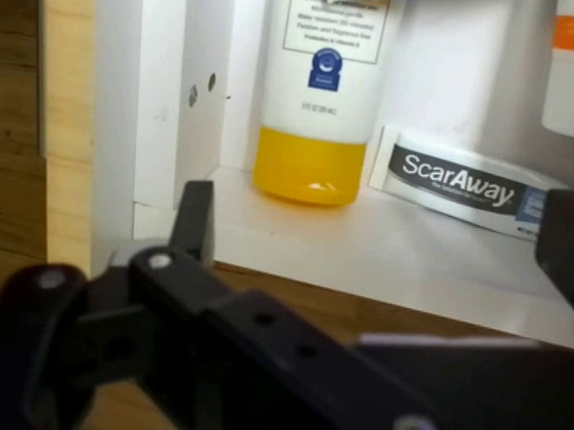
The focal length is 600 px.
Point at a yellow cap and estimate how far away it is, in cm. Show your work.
Position in the image: (307, 169)
Edge pixels: (255, 160), (359, 177)
Span in pixels = sqrt((359 - 255)^2 + (177 - 160)^2) = 105 px
Actual span: about 4.3 cm
Distance from the camera = focal length * actual span / span in pixels = 600 * 4.3 / 105 = 24.6 cm
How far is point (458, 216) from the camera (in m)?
0.25
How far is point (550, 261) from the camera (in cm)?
15.7
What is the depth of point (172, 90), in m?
0.22
